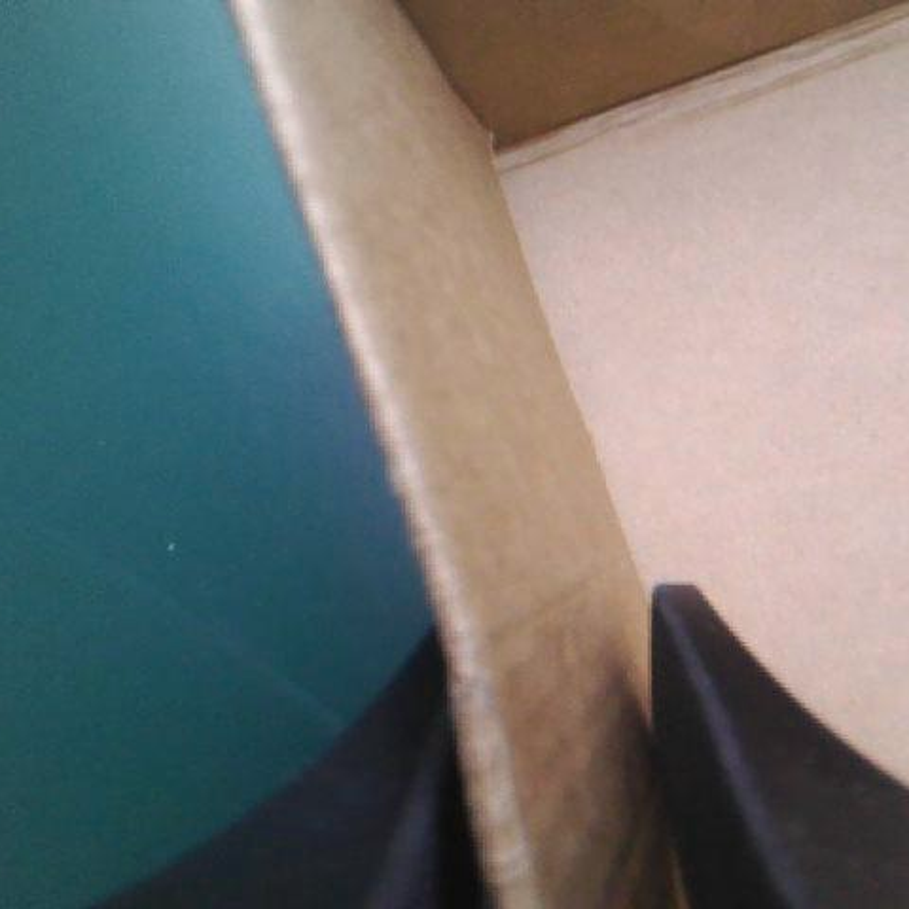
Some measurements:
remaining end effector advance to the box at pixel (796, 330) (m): 0.056
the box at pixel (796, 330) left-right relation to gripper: right
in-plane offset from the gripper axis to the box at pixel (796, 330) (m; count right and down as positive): 0.039, -0.027
